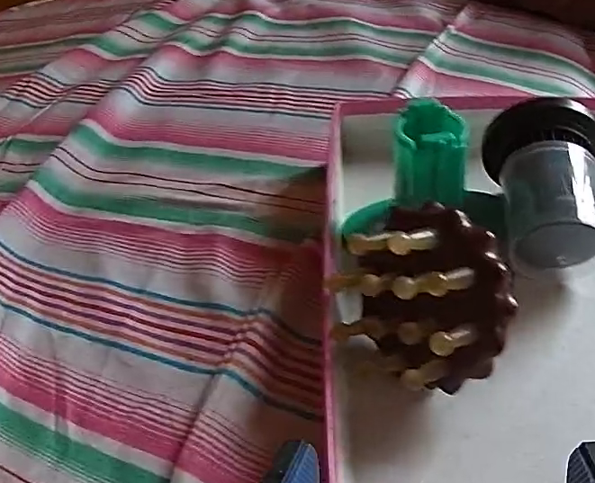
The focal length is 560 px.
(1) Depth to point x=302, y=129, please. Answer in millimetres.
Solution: Approximately 327 mm.
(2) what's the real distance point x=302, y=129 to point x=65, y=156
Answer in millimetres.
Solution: Approximately 155 mm.
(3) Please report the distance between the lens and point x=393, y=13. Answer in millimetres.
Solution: Approximately 435 mm.
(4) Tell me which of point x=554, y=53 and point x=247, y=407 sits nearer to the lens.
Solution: Point x=247, y=407.
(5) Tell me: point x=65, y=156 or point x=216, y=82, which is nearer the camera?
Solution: Point x=65, y=156.
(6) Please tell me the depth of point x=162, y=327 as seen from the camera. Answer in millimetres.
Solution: Approximately 238 mm.
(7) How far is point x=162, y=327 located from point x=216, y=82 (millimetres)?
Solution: Approximately 213 mm.
